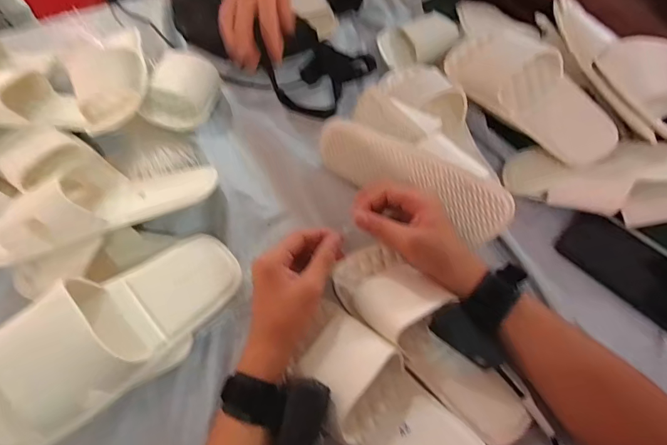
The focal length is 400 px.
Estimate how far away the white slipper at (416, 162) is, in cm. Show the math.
Edges: (330, 120), (512, 220)
Actual size across the view: about 25.7 cm
Size in the image = sqrt((512 - 330)^2 + (220 - 120)^2) = 208 px
Depth = focal length * actual size / size in the image = 400 * 25.7 / 208 = 49.4 cm
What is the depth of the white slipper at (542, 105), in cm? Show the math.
Edges: (462, 39), (617, 146)
Actual size across the view: about 24.1 cm
Size in the image = sqrt((617 - 462)^2 + (146 - 39)^2) = 188 px
Depth = focal length * actual size / size in the image = 400 * 24.1 / 188 = 51.3 cm
